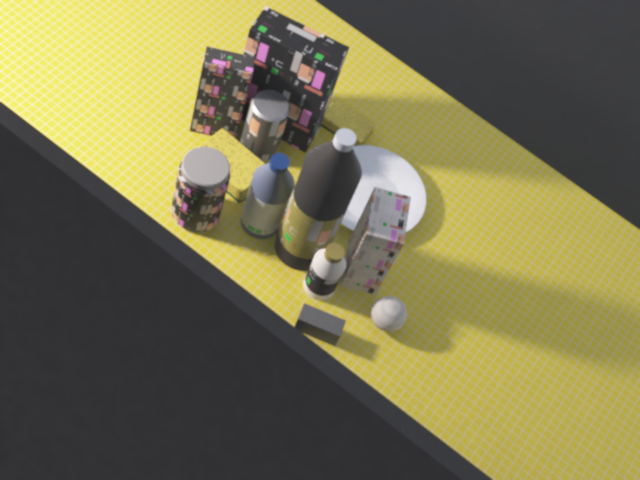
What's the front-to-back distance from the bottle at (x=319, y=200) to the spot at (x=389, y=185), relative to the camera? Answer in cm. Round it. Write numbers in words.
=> thirty centimetres
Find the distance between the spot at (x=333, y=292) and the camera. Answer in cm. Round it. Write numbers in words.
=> one hundred seventy-one centimetres
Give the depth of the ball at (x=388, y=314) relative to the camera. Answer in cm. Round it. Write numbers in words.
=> one hundred sixty-six centimetres
